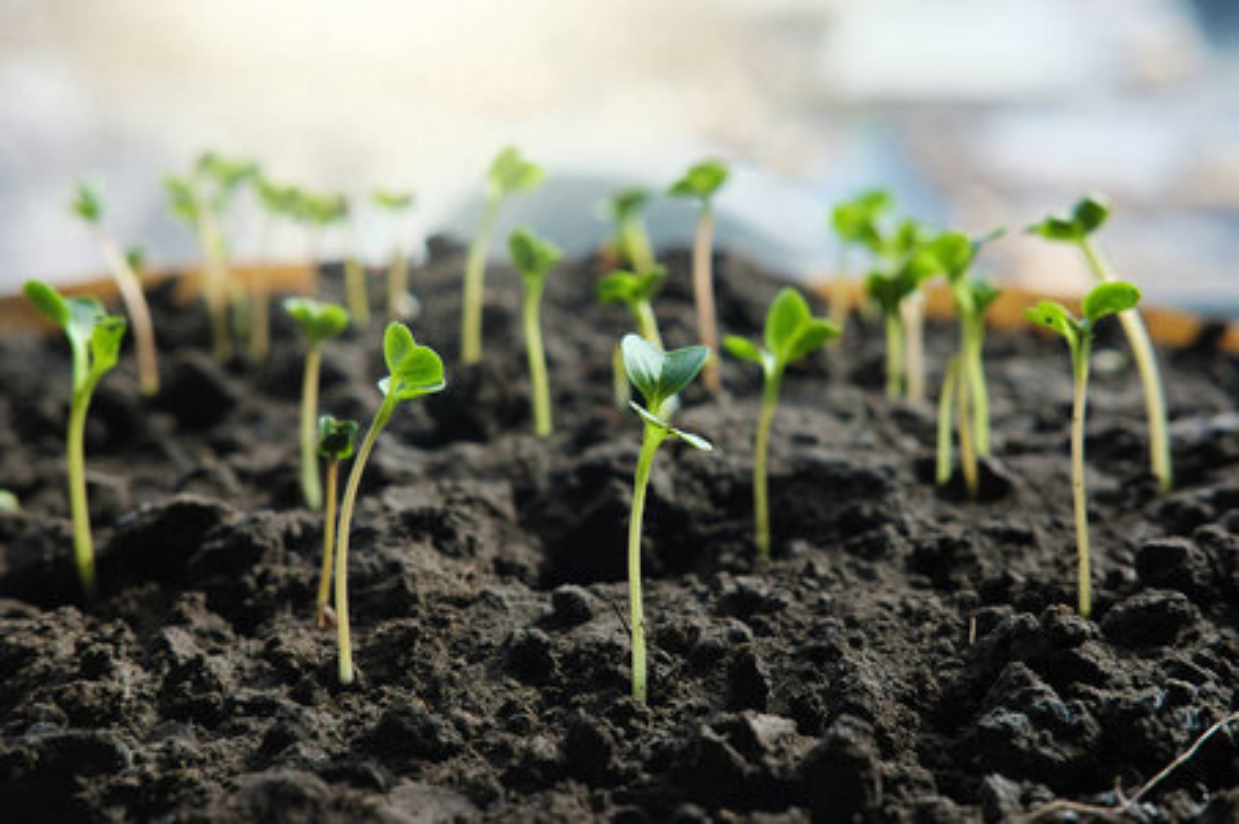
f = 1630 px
Q: Set the gripper width for the thin stem at (344, 536): how wide is it?
A: about 0.2 cm
Q: Depth-wise, the tallest seedling at (1130, 322) or the thin stem at (344, 536): which comes first?
A: the thin stem
Q: Give the depth of the sprout stem at (635, 558) relative to the camera.
A: about 25.3 cm
